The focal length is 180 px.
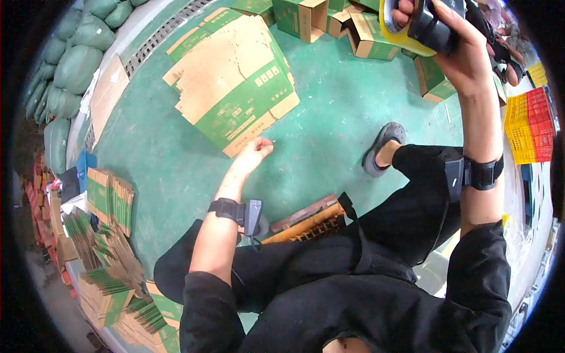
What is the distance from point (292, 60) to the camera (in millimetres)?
682

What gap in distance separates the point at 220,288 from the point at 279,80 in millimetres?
624

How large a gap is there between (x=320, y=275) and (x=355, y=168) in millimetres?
474

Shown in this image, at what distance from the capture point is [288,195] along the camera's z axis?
68.3 cm

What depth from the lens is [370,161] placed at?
0.600 meters

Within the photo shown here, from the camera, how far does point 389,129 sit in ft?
1.977

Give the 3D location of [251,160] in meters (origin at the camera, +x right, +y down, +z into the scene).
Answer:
(-0.075, -0.034, 0.360)

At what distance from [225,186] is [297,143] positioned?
16.39 inches

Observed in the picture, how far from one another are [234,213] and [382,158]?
1.645 ft

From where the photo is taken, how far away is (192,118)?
510 mm

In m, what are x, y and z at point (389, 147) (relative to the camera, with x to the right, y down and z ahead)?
(0.336, -0.102, 0.536)

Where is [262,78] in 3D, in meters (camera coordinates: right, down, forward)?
(-0.088, -0.334, 0.538)

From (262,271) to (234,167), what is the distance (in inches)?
8.84

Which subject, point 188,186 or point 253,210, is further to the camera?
point 188,186

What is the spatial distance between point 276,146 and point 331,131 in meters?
0.218

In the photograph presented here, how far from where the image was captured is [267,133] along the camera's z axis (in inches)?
26.76

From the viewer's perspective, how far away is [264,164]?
680mm

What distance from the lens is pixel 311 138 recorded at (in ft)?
2.202

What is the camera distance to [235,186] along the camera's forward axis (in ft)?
1.054
